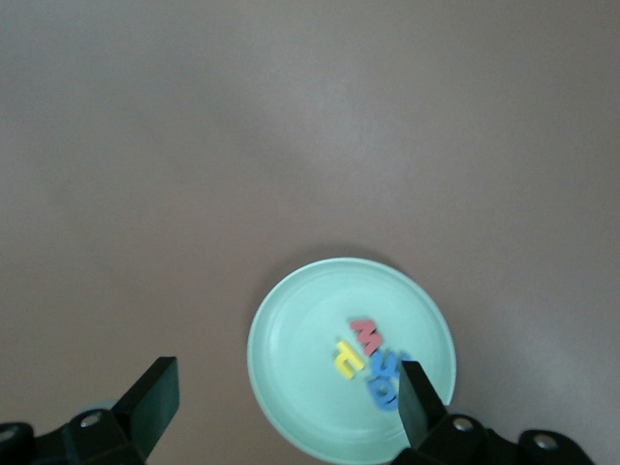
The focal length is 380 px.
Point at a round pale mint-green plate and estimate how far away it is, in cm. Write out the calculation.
Location: (325, 412)
Edge pixels: (280, 432), (416, 286)
Size in pixels = √((416 − 280)² + (432 − 286)²) = 200 px
True size ≈ 19.9 cm
Depth = focal length × true size / size in pixels = 380 × 19.9 / 200 = 37.8 cm
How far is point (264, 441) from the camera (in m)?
0.405
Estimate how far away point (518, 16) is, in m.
0.344
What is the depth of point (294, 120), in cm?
39.3
